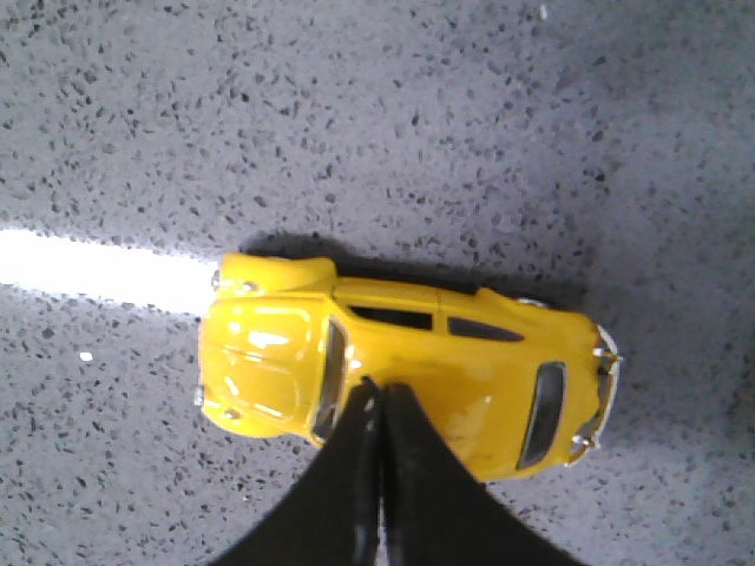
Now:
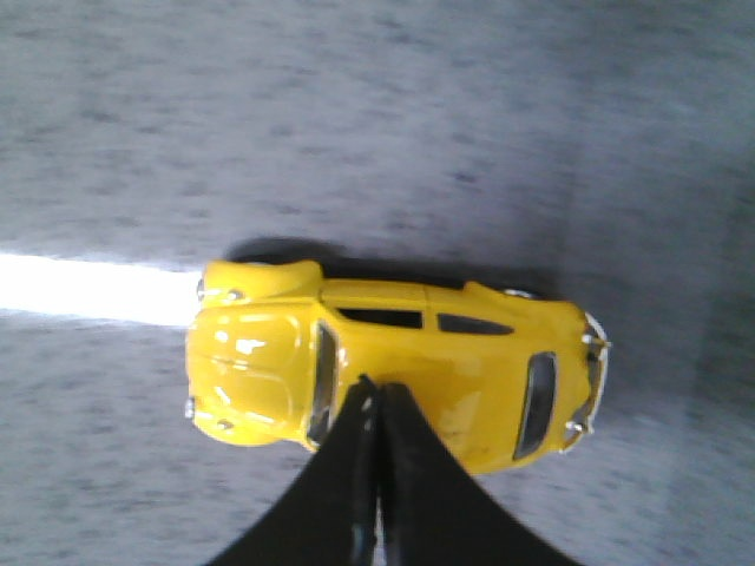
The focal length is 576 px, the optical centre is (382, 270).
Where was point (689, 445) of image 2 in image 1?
out of view
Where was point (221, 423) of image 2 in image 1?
moved
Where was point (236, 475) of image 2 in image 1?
hidden
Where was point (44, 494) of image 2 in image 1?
[167, 464]
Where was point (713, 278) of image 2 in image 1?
out of view
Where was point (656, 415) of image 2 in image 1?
out of view
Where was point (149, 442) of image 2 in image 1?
hidden
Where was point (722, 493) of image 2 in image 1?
out of view
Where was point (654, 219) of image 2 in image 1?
out of view
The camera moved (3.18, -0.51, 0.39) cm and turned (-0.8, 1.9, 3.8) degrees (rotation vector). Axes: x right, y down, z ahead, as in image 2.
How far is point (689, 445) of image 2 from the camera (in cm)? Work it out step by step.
Match in image 1: out of view, so can't triangulate
Depth by eye ≈ 17.2 cm
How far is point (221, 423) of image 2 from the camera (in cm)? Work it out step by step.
Match in image 1: it moved, so can't triangulate
Depth by eye ≈ 13.7 cm
